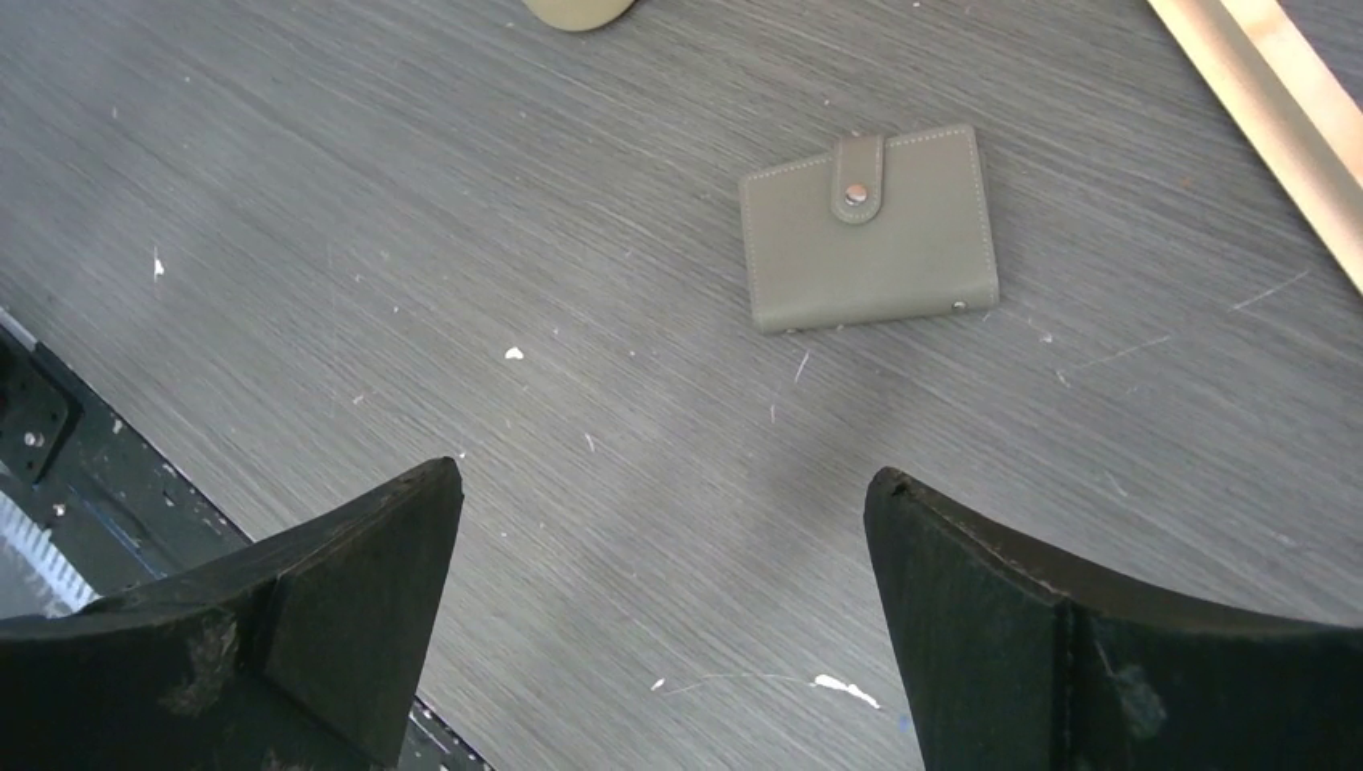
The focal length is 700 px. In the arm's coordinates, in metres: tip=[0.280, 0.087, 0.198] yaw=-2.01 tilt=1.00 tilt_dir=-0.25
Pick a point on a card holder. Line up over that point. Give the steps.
Card holder: pixel (868, 241)
Going straight down, the gripper lands at: (777, 467)
Gap right in the picture ≈ 0.044 m
Gap up in the picture ≈ 0.098 m
Picture right, in the arm's axes = (cos(yaw), sin(yaw)) = (cos(-2.01), sin(-2.01)) = (-0.425, -0.905)
Picture up, in the arm's axes = (-sin(yaw), cos(yaw)) = (0.905, -0.425)
Move = gap right × picture right + gap up × picture up = 0.044 × (-0.425, -0.905) + 0.098 × (0.905, -0.425) = (0.070, -0.081) m
Target = tip + move = (0.280, 0.087) + (0.070, -0.081) = (0.350, 0.006) m
Length of the move = √(0.070² + (-0.081)²) = 0.107 m
Lined up before moving (within 0.02 m)? 0.107 ≥ 0.02, so no
